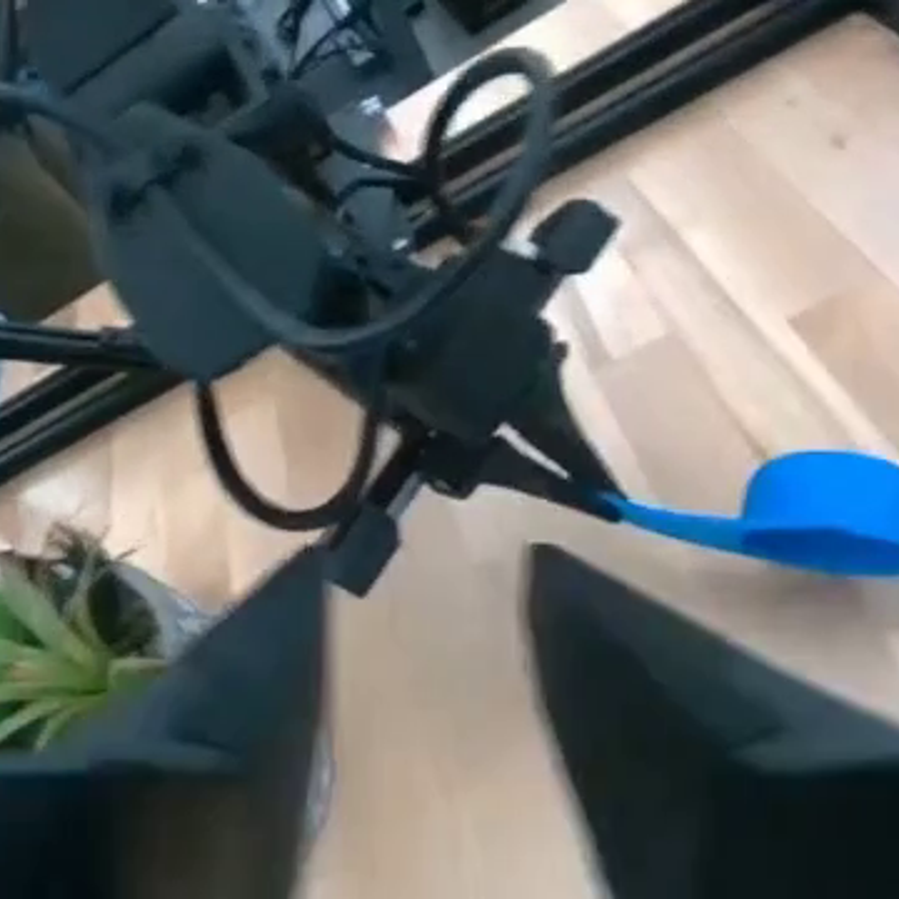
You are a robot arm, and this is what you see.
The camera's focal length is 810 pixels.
Question: what's the side-to-side gap from the fingers to the blue measuring cup
A) left 5.8 in
B) right 5.8 in
Answer: B

Question: Forward distance along the tool axis, fingertips to the blue measuring cup?
A) 2.7 in
B) 0.6 in
C) 1.3 in
D) 5.9 in
Answer: D

